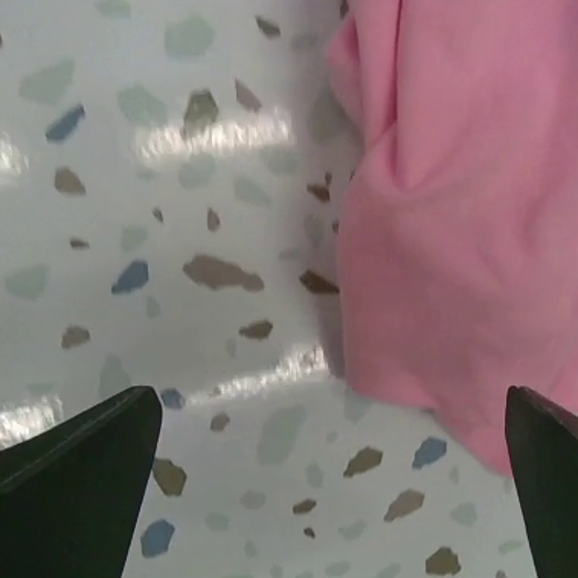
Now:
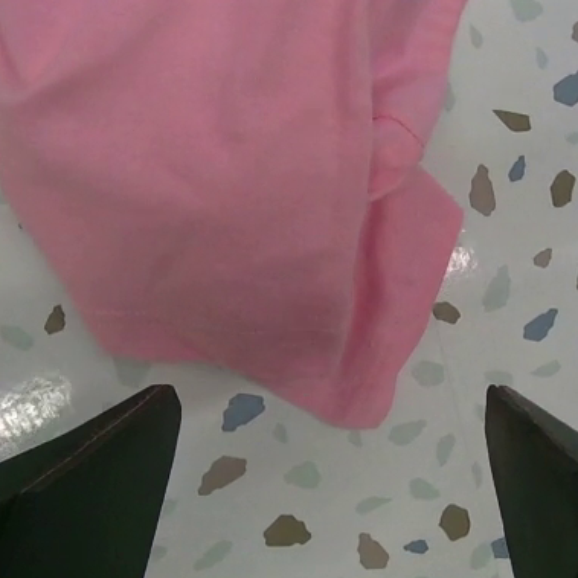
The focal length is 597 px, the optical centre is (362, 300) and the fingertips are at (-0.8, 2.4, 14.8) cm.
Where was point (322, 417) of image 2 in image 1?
[490, 465]
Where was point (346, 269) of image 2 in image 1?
[568, 348]
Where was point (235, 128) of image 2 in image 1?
[532, 236]
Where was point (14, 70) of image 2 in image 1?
[401, 176]
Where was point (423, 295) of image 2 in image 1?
out of view
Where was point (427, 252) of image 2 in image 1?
out of view
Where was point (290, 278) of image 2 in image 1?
[532, 350]
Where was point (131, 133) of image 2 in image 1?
[465, 231]
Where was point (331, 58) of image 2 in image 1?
out of view
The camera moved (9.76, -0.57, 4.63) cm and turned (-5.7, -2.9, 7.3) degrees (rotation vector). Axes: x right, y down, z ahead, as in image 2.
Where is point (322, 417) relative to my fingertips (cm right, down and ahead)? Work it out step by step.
Same point in image 1: (490, 465)
Lens distortion: small
Without the rotation = (490, 465) rotated by (5.7, 2.9, -7.3) degrees = (535, 385)
Parallax in x = 535 - 322 = 213 px
Pixels from centre = 535 - 362 = 173 px
Depth = (focal length * move right - pixels from centre * move ahead) / parallax = (597 * 9.76 - 173 * 4.63) / 213 = (5826.72 - 800.99) / 213 = 5025.73 / 213 = 23.6 cm
Right of the camera = (x - centre x) * depth / focal length = (322 - 362) * 23.6 / 597 = -1.6 cm
Down from the camera = (y - centre y) * depth / focal length = (417 - 300) * 23.6 / 597 = 4.6 cm
Offset = (right, down, depth) - fingertips = (-1.6, 4.6, 23.6) - (-0.8, 2.4, 14.8) = (-0.8, 2.2, 8.8) cm
Is that point where the fingertips would close? no
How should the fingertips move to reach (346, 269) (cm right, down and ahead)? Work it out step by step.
Same point in image 1: (568, 348)
Lens distortion: small
Without the rotation = (568, 348) rotated by (5.7, 2.9, -7.3) degrees = (603, 260)
Parallax in x = 603 - 346 = 257 px
Pixels from centre = 603 - 362 = 241 px
Depth = (focal length * move right - pixels from centre * move ahead) / parallax = (597 * 9.76 - 241 * 4.63) / 257 = (5826.72 - 1115.83) / 257 = 4710.89 / 257 = 18.3 cm
Right of the camera = (x - centre x) * depth / focal length = (346 - 362) * 18.3 / 597 = -0.5 cm
Down from the camera = (y - centre y) * depth / focal length = (269 - 300) * 18.3 / 597 = -1.0 cm
Offset = (right, down, depth) - fingertips = (-0.5, -1.0, 18.3) - (-0.8, 2.4, 14.8) = (0.3, -3.4, 3.5) cm
Is that point where the fingertips would close? no
